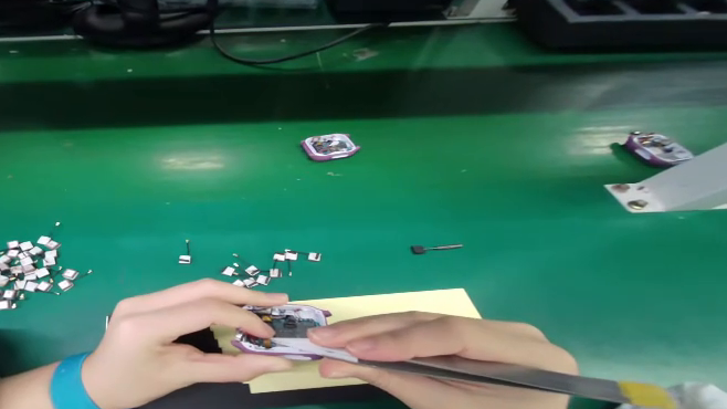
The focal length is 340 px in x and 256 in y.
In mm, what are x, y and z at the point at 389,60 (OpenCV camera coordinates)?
(20, -253, 567)

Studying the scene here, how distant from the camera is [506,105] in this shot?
3.065ft

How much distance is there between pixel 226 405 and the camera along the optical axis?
0.173m

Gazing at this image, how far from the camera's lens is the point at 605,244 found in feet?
1.290

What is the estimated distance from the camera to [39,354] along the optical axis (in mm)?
148

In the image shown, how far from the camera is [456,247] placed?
1.098 ft

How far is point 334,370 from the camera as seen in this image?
0.473 ft

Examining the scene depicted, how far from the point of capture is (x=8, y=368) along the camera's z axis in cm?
13.4

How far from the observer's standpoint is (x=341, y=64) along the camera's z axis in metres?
0.514

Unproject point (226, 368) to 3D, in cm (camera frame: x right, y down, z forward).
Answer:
(-5.7, 9.9, 13.8)

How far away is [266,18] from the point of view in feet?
1.905
